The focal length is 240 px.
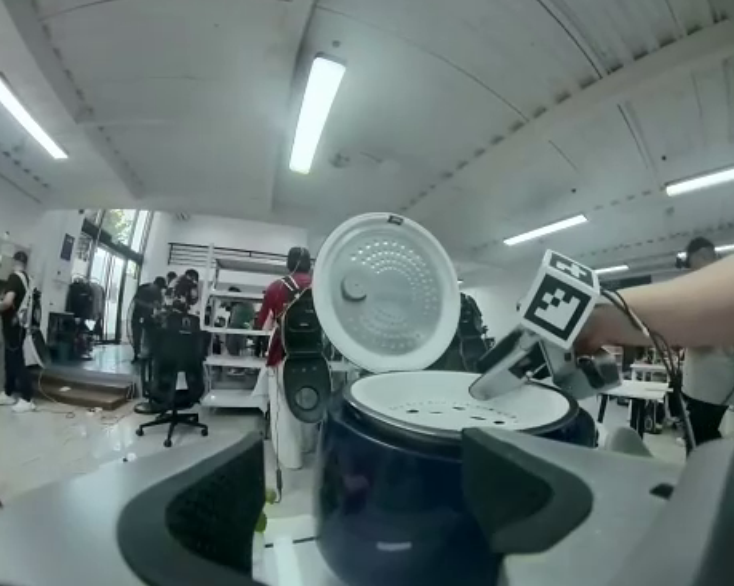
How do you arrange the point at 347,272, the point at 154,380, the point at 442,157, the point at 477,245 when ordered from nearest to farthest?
the point at 347,272, the point at 154,380, the point at 442,157, the point at 477,245

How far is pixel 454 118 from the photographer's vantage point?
182.1cm

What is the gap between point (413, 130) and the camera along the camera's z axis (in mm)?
2018

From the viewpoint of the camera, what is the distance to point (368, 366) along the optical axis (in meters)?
0.337

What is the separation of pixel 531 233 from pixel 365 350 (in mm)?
3485

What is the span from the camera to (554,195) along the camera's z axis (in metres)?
2.607

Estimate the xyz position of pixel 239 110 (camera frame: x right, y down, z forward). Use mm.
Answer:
(-1090, -1605, 1698)

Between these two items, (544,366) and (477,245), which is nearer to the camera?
(544,366)

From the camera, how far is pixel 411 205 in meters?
3.403

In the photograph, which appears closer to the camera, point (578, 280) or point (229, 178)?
point (578, 280)

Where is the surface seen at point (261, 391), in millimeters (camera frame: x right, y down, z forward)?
(-981, 906, 2002)

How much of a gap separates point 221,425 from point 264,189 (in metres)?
2.851

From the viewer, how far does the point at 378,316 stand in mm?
375

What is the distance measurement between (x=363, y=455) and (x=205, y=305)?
2.912 meters

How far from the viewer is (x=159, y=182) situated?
2.506 metres

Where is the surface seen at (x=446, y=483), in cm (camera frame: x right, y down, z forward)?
(5.0, 11.7, 11.8)

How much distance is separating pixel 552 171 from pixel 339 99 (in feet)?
7.669

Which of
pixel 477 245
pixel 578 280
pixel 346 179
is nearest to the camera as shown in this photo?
pixel 578 280

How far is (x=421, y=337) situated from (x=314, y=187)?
3111mm

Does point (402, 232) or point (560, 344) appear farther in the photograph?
point (402, 232)

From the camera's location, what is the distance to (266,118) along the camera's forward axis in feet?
5.998

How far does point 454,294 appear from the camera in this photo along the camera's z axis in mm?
431

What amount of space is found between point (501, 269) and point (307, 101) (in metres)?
5.039
